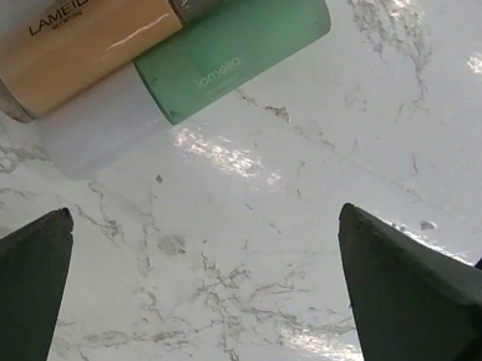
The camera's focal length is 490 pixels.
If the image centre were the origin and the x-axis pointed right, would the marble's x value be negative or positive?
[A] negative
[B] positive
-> B
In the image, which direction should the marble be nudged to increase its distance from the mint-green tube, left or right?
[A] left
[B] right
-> B
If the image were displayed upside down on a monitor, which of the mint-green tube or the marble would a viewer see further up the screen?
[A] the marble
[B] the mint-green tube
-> A
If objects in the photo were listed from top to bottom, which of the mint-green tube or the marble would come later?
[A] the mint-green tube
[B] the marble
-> B
